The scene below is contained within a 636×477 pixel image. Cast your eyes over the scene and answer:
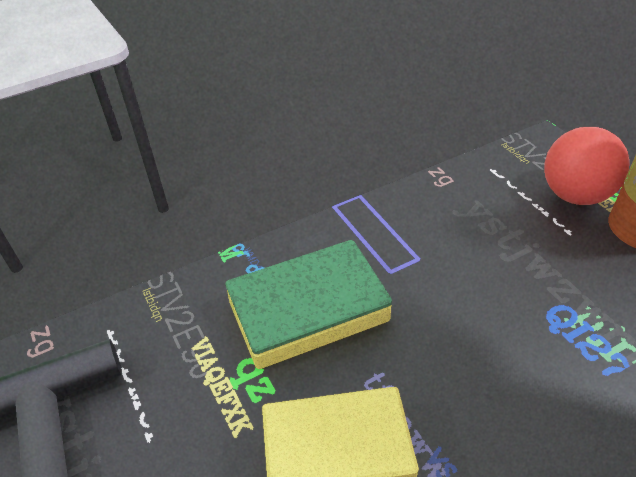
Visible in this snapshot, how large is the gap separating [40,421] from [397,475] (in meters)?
0.222

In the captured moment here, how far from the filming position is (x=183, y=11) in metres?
2.399

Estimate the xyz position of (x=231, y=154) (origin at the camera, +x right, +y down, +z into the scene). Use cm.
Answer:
(-25.2, -24.5, 172.3)

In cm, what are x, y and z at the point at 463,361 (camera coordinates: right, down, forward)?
(10.3, 8.7, 41.6)

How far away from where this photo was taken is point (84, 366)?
39.5cm

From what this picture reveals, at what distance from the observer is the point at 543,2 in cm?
234.2

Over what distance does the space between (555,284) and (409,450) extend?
0.660 ft

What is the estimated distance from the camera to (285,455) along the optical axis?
0.338 m

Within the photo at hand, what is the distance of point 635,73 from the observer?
1953mm

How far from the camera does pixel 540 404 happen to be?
391 mm

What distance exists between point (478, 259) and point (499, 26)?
1.989m

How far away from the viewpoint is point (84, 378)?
0.396 metres

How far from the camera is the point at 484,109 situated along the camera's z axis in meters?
1.838

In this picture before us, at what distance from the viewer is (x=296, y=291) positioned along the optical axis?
17.07 inches

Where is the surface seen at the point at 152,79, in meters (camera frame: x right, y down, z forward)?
(-0.570, -0.547, 2.035)
